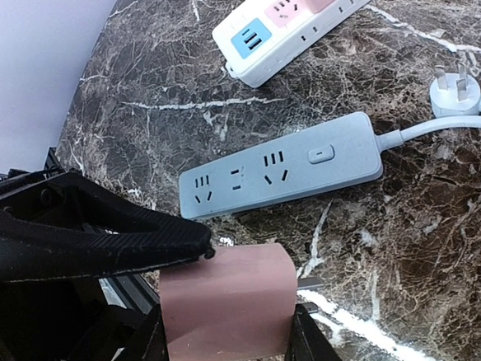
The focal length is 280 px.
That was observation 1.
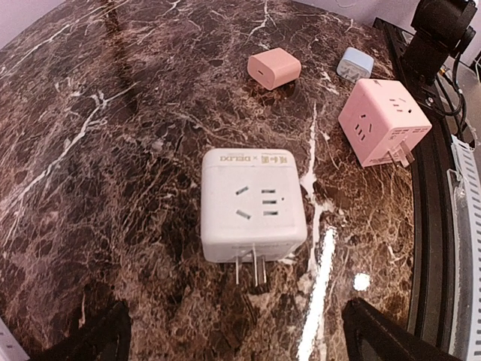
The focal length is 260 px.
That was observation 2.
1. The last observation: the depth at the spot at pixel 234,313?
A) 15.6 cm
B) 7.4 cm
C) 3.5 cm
A
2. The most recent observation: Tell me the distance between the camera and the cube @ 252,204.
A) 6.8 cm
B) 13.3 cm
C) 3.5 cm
B
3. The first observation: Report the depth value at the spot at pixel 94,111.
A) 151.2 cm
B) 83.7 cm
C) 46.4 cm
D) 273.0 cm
C
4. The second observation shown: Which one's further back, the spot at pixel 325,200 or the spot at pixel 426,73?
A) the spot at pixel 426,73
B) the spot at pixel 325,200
A
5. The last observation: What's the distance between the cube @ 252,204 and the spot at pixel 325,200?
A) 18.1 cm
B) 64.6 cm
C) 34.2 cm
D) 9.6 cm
D
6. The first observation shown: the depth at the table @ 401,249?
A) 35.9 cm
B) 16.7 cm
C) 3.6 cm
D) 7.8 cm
B
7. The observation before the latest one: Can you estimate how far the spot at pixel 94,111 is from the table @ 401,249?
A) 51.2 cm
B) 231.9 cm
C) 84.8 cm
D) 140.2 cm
A
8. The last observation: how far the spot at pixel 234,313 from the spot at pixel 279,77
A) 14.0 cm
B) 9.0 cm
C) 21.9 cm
C
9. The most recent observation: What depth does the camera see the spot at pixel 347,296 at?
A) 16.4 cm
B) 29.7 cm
A
